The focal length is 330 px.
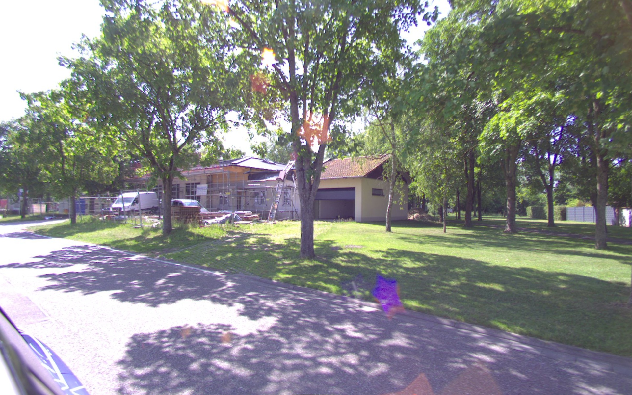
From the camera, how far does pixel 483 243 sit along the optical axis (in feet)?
40.2

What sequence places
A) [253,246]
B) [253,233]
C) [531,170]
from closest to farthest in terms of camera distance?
1. [253,246]
2. [253,233]
3. [531,170]

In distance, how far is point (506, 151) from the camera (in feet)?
38.8

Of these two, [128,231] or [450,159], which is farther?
[450,159]

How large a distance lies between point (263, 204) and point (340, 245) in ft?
67.2

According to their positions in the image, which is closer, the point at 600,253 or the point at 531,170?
the point at 600,253

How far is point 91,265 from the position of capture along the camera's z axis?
8.27 metres

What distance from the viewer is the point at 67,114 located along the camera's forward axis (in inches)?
496

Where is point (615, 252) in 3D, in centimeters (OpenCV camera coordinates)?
(949, 172, 1025)

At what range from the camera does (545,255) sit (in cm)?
930

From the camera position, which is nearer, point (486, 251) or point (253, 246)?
point (486, 251)

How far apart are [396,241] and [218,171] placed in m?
22.6

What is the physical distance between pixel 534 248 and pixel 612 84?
7943mm

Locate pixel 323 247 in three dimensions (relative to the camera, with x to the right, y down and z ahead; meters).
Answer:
(0.40, 1.61, 10.60)

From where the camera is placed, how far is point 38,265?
8.15 meters

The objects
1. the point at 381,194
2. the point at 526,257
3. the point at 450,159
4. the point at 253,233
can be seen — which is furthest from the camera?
the point at 381,194

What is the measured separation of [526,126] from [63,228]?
24.3 m

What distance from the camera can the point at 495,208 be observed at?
70745 millimetres

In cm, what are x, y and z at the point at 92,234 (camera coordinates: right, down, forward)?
(-1106, 185, 1662)

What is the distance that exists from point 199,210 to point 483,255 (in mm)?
13246

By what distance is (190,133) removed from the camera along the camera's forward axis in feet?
44.1

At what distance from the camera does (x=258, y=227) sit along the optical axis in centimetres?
1740

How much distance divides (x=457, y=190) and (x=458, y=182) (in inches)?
100
